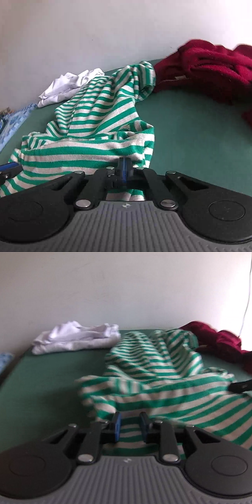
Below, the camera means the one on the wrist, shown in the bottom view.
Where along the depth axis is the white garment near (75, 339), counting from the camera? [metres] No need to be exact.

0.41 metres

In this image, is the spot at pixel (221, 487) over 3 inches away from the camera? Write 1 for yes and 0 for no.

0

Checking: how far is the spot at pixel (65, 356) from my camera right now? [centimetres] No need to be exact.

37 centimetres

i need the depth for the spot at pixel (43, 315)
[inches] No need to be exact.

19 inches

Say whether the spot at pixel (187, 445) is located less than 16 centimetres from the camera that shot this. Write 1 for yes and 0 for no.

1

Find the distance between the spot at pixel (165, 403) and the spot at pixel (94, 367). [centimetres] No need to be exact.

20 centimetres

